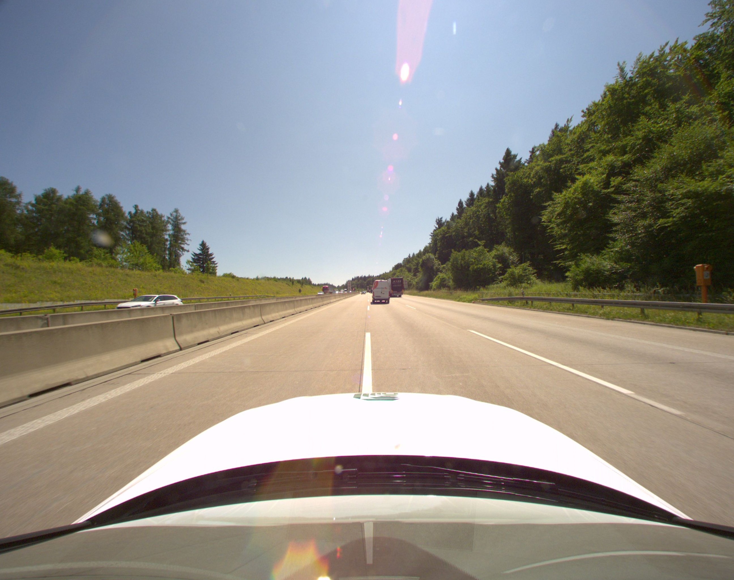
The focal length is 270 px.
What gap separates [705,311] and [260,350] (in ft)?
48.3

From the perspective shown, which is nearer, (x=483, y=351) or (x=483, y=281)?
(x=483, y=351)

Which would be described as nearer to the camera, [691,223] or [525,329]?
[525,329]

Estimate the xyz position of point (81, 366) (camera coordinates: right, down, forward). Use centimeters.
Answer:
(-532, 142, 503)

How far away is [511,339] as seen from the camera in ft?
26.3

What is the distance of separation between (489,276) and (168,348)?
1455 inches

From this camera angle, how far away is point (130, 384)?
15.2 ft

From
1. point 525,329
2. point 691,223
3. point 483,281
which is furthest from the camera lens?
point 483,281

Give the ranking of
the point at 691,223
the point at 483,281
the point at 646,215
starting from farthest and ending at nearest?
1. the point at 483,281
2. the point at 646,215
3. the point at 691,223

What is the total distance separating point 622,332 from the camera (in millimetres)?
8851

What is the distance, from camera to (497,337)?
27.4 feet

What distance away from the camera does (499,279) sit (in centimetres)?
4006

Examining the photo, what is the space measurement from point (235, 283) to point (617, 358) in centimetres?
7360

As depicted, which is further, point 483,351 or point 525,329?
point 525,329

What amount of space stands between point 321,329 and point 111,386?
6600 millimetres

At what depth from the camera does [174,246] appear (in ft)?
248

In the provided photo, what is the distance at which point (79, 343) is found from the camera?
5062 mm

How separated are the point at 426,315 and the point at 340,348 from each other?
9324 millimetres

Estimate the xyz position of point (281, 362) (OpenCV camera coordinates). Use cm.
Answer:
(-196, 158, 594)

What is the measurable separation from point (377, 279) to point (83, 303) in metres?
27.4

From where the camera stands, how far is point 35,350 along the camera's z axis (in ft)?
14.4

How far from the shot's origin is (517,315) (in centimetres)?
1450

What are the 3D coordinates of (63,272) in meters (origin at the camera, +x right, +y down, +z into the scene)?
(-34.53, -1.70, 30.72)
